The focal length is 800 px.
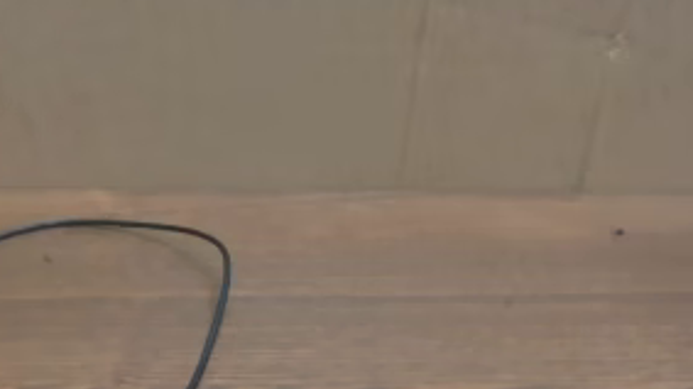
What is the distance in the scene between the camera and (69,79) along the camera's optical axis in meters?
0.571

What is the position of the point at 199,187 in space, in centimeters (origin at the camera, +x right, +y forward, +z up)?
(-11.5, 61.8, 0.6)

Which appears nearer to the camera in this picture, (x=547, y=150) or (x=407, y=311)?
(x=407, y=311)

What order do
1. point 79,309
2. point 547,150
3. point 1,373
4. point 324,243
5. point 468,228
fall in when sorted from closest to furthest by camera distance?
1. point 1,373
2. point 79,309
3. point 324,243
4. point 468,228
5. point 547,150

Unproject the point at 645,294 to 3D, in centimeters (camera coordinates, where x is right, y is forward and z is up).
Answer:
(18.5, 52.2, -6.4)

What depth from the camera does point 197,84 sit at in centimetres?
59.0

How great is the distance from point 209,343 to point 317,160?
0.773 feet

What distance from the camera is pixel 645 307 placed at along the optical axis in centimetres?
50.8

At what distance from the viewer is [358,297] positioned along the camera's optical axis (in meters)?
0.486

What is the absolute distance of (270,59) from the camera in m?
0.593

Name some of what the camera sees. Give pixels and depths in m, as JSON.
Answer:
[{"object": "wall", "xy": [189, 1], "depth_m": 0.568}]

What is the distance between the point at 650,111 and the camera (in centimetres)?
66.0

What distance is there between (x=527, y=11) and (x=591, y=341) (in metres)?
0.261

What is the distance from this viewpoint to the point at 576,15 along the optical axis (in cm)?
62.3

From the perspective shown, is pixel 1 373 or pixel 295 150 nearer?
pixel 1 373

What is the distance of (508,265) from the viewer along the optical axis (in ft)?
1.776

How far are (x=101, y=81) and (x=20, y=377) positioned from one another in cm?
26.3

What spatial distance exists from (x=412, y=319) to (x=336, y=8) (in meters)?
0.242
